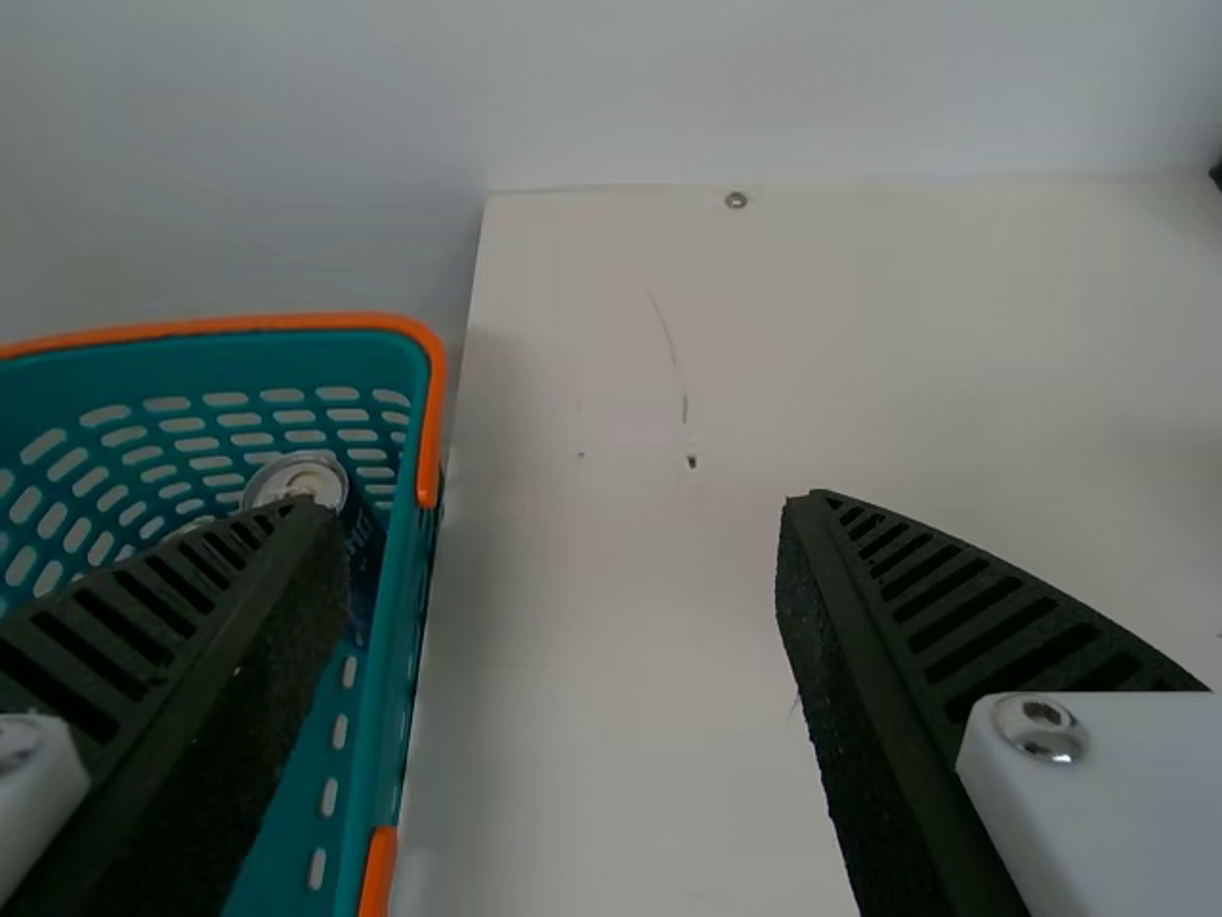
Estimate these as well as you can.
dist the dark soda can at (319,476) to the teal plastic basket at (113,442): 168 mm
